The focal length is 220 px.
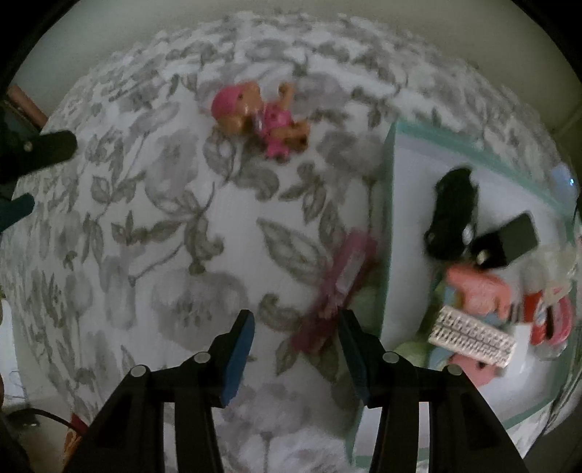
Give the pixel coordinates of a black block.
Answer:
[509, 239]

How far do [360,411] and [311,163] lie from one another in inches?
6.47

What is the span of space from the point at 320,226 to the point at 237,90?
0.116m

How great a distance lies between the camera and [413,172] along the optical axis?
0.143 meters

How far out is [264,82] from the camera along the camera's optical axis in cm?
16.1

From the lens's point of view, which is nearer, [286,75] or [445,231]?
[445,231]

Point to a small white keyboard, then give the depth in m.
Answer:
[473, 340], 0.090 m

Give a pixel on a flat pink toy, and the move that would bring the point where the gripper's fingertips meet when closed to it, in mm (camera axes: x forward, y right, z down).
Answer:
(346,273), offset (-2, 28, -27)

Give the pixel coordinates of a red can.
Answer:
[537,321]

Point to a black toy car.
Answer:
(453, 215)

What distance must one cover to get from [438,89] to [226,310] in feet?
0.990

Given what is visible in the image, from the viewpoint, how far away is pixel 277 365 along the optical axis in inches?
5.08

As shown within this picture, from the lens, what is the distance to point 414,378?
2.40 inches

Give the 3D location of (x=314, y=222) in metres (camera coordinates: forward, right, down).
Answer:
(0.143, 0.013, -0.022)

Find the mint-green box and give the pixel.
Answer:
[387,218]

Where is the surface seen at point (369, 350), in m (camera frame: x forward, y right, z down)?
(0.080, 0.029, 0.037)

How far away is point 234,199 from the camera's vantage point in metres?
0.147

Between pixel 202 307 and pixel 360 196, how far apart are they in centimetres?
12.9

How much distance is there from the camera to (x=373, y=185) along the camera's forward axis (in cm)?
14.6

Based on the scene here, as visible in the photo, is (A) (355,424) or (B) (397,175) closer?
(A) (355,424)

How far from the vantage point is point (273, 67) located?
0.507 ft

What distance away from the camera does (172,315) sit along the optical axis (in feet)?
0.445

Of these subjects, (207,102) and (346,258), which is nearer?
(346,258)
